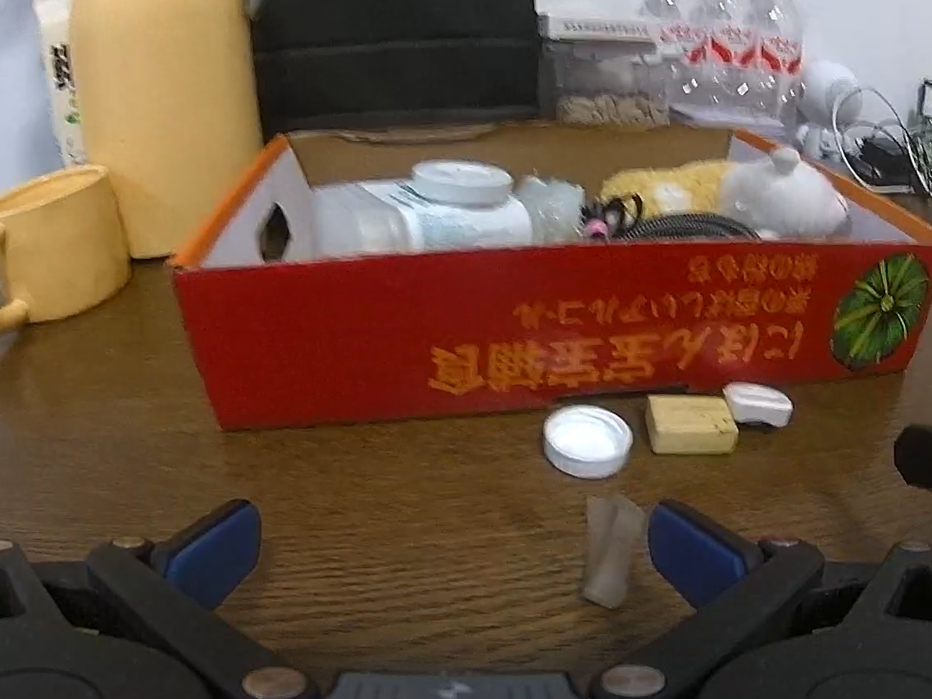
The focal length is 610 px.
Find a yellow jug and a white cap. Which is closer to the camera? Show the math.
Yellow jug: at (165, 53), depth ≈ 33.5 cm
White cap: at (588, 442), depth ≈ 20.5 cm
Depths: 20.5 < 33.5
Answer: white cap
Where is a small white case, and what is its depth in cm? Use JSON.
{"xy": [760, 403], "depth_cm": 21.0}
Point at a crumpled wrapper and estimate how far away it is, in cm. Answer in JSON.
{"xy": [612, 549], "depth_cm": 16.6}
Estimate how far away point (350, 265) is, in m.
0.193
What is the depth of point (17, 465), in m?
0.212
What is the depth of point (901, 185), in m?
0.550
